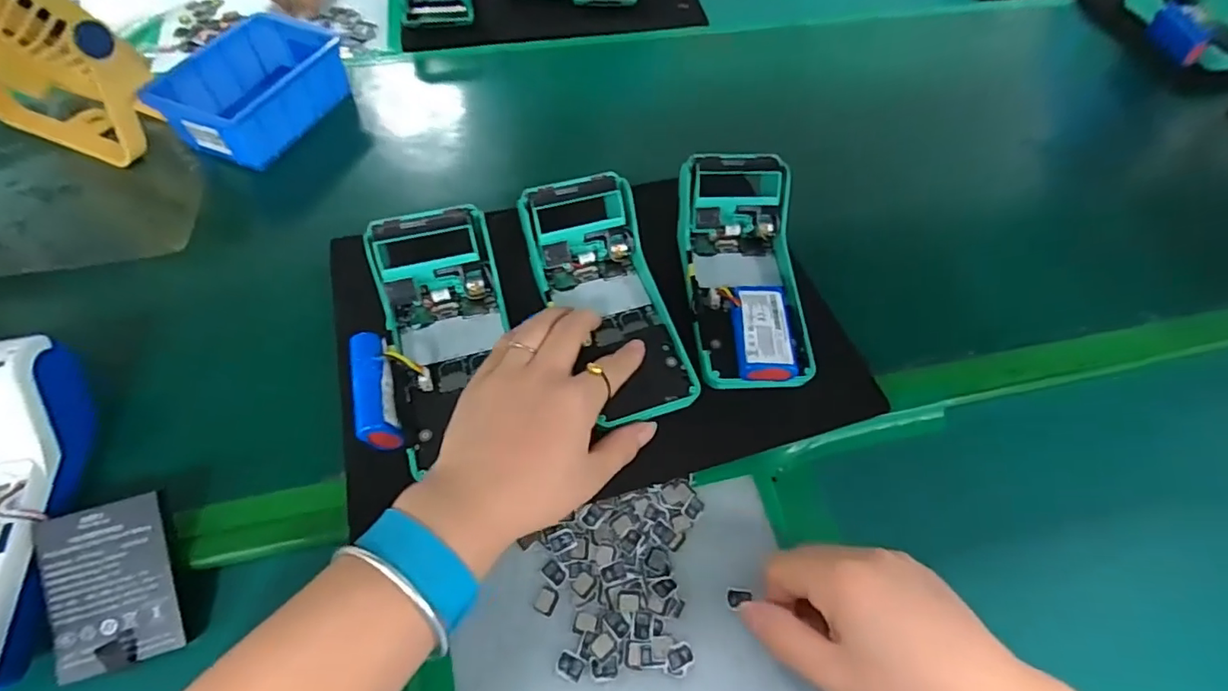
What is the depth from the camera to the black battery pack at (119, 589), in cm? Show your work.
Edge pixels: (90, 508), (122, 668)
Real size across the line of sight ~ 8.8 cm
Apparent size = sqrt((122 - 90)**2 + (668 - 508)**2) = 163 px
Focal length ~ 550 px
Distance from the camera = focal length * real size / apparent size = 550 * 8.8 / 163 = 29.7 cm
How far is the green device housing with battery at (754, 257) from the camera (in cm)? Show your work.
Edge pixels: (727, 154), (757, 388)
Real size across the line of sight ~ 16.3 cm
Apparent size = sqrt((757 - 727)**2 + (388 - 154)**2) = 236 px
Distance from the camera = focal length * real size / apparent size = 550 * 16.3 / 236 = 38.0 cm
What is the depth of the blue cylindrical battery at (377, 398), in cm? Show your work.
Edge pixels: (359, 332), (383, 451)
Real size across the line of sight ~ 7.3 cm
Apparent size = sqrt((383 - 359)**2 + (451 - 332)**2) = 121 px
Distance from the camera = focal length * real size / apparent size = 550 * 7.3 / 121 = 33.2 cm
